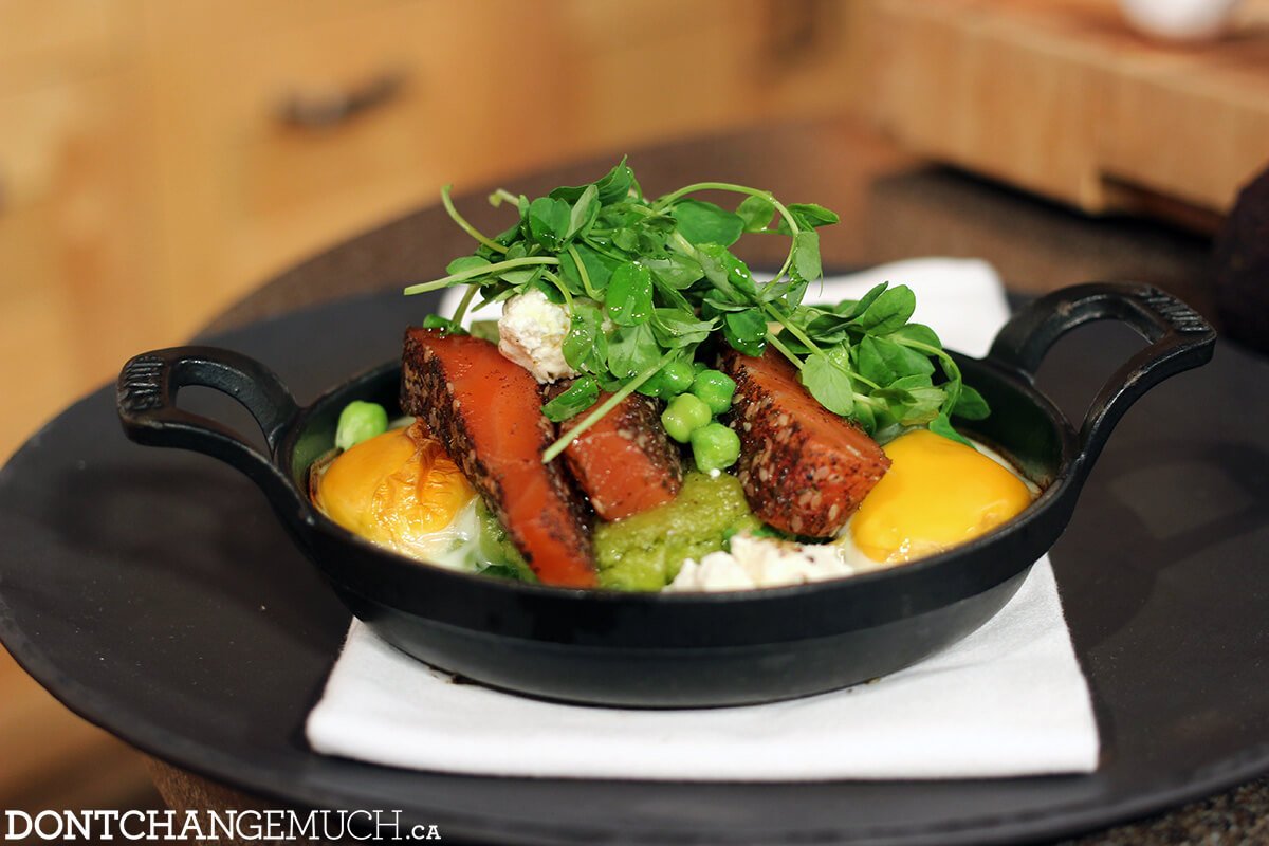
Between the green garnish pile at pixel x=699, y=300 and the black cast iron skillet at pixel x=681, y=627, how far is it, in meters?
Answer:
0.102 meters
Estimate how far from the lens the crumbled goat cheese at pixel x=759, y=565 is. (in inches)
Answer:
17.3 inches
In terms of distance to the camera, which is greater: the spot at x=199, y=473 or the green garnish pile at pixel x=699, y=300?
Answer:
the spot at x=199, y=473
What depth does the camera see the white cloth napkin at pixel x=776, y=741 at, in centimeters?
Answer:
42.7 centimeters
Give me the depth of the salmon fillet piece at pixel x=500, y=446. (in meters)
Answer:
0.463 meters
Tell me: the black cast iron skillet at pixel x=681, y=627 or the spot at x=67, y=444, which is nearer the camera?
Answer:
the black cast iron skillet at pixel x=681, y=627
